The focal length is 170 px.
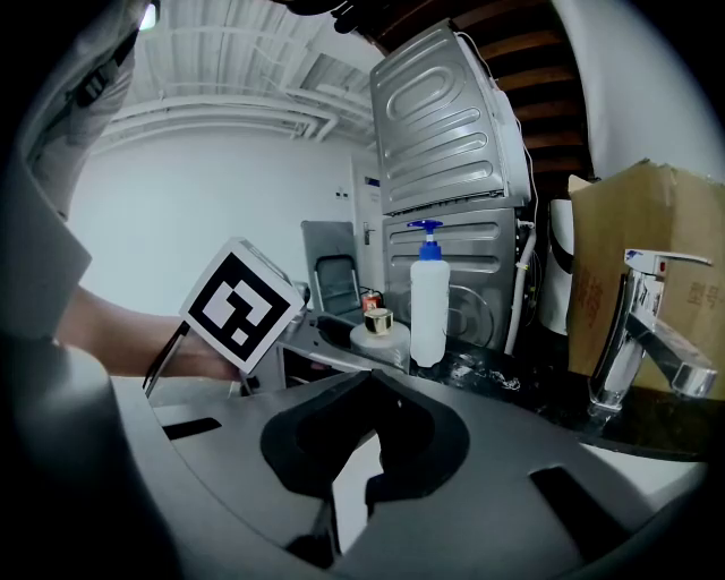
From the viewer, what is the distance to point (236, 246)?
89 millimetres

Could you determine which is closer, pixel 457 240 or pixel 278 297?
pixel 278 297

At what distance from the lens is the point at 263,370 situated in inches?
3.92

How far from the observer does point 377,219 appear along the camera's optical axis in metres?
2.460

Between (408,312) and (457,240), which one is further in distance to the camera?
(408,312)

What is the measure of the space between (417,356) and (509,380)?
130 mm

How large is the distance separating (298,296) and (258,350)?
44 mm

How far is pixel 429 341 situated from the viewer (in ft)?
0.731

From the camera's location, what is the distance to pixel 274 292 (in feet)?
0.319

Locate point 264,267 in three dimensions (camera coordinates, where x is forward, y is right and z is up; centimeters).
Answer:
(9.6, -6.5, 1.3)

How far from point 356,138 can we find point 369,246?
159.9cm

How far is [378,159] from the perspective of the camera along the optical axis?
24.50 inches

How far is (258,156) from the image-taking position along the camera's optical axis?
1.345 m

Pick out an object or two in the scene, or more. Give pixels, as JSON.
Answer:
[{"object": "bottle", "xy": [377, 330]}]

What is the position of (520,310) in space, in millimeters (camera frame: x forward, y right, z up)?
(388, 426, -63)

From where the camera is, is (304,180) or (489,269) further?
(304,180)

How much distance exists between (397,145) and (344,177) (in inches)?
70.58

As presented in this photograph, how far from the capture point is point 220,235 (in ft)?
4.152
